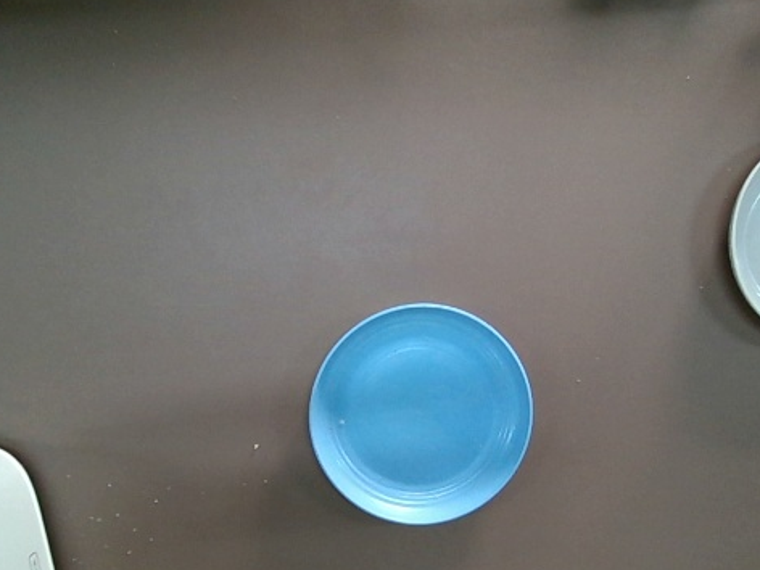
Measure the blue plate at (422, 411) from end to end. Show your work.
Physical size ≈ 19.7 cm
Endpoints: (342, 493), (500, 335)
Size in the image = √((500 − 342)² + (493 − 335)²) = 223 px
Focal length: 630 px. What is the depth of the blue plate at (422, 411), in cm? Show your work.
Distance = focal length × physical size / size in the image = 630 × 19.7 / 223 = 55.7 cm
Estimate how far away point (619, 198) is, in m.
0.571
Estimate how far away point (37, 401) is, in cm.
54.5
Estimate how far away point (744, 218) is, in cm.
56.9
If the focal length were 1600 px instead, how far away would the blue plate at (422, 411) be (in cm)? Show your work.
Distance = focal length × physical size / size in the image = 1600 × 19.7 / 223 = 141.3 cm
